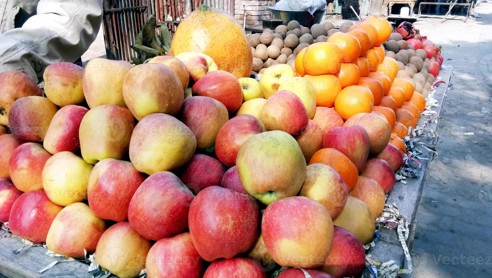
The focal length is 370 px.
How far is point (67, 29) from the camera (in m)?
0.724
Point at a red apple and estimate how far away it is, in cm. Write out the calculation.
Pixel: (223, 223)
Opposite edges: (213, 260), (231, 189)
Size in the image = sqrt((231 - 213)^2 + (260 - 189)^2) = 73 px
Physical size ≈ 7.4 cm
Distance from the camera = focal length * physical size / size in the image = 370 * 7.4 / 73 = 37.5 cm
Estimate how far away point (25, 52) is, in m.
0.640
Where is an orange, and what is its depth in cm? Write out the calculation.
Pixel: (337, 164)
Opposite edges: (318, 150), (357, 179)
Size in the image = sqrt((357 - 318)^2 + (179 - 150)^2) = 49 px
Physical size ≈ 6.6 cm
Distance from the camera = focal length * physical size / size in the image = 370 * 6.6 / 49 = 49.8 cm
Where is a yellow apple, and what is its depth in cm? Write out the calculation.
Pixel: (66, 178)
Opposite edges: (64, 206), (67, 151)
Size in the image = sqrt((67 - 64)^2 + (206 - 151)^2) = 55 px
Physical size ≈ 6.6 cm
Distance from the camera = focal length * physical size / size in the image = 370 * 6.6 / 55 = 44.4 cm
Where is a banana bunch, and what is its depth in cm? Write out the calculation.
Pixel: (151, 41)
Opposite edges: (136, 64), (161, 24)
Size in the image = sqrt((161 - 136)^2 + (64 - 24)^2) = 47 px
Physical size ≈ 11.4 cm
Distance from the camera = focal length * physical size / size in the image = 370 * 11.4 / 47 = 89.7 cm
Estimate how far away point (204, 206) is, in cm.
37.8
